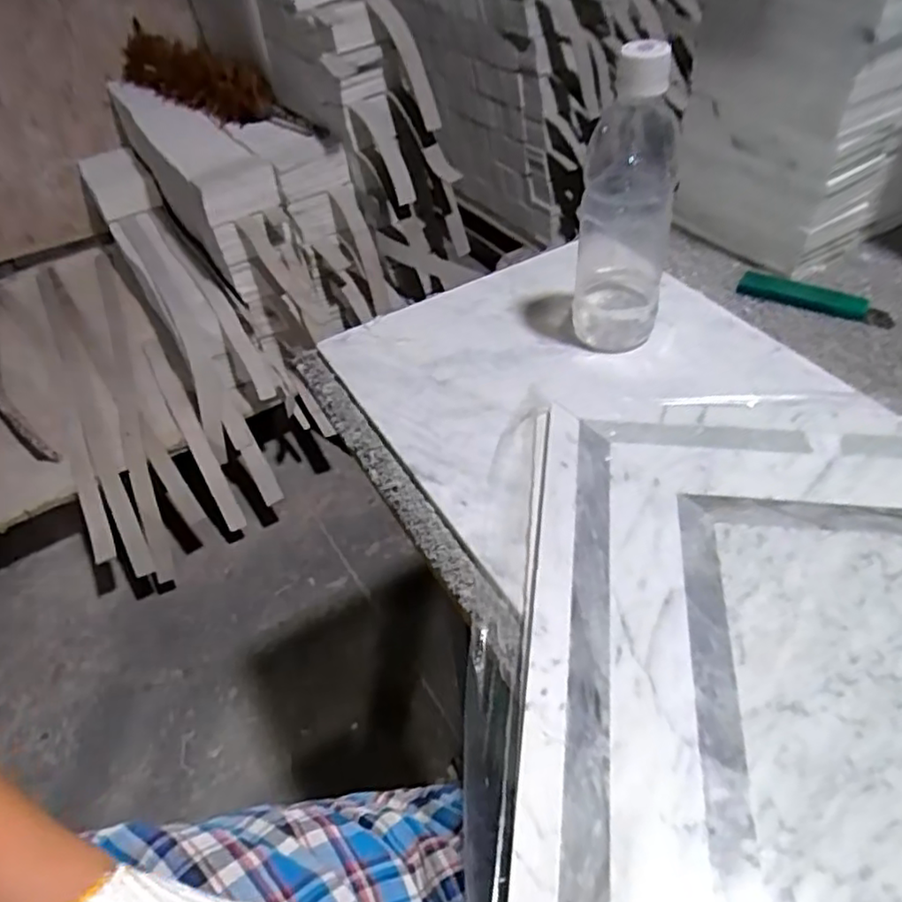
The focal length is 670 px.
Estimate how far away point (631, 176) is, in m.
0.456
